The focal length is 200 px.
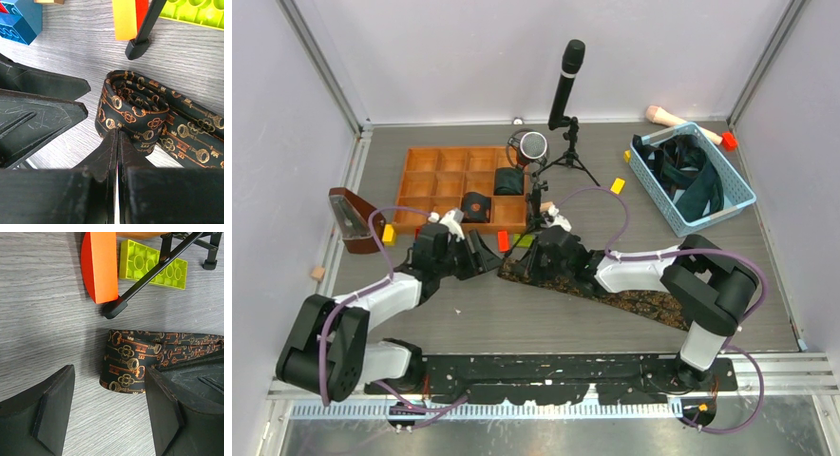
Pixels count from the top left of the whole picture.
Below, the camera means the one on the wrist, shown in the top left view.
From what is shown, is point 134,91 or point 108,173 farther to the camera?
point 134,91

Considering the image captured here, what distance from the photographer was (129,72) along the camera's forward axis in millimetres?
169

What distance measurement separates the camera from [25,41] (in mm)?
269

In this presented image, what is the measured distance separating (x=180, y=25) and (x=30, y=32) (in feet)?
0.687

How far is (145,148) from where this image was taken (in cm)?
15.0

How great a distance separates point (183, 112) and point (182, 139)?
0.065 feet

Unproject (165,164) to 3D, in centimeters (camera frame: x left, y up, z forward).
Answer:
(-4.7, -4.6, 17.4)

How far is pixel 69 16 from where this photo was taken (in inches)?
9.08

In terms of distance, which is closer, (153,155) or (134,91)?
(134,91)

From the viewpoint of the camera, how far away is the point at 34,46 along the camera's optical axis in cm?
30.9

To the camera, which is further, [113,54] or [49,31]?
[49,31]

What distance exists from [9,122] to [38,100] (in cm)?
2.7

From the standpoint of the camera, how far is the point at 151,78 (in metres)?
0.167

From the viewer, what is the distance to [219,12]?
0.114 metres

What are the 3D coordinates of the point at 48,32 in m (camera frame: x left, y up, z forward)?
(0.084, 0.106, 0.272)

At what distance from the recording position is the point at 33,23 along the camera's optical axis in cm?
26.9

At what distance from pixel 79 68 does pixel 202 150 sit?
0.527ft

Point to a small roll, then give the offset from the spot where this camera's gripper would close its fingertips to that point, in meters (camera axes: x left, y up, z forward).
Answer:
(133, 105), offset (-0.011, 0.022, -0.008)
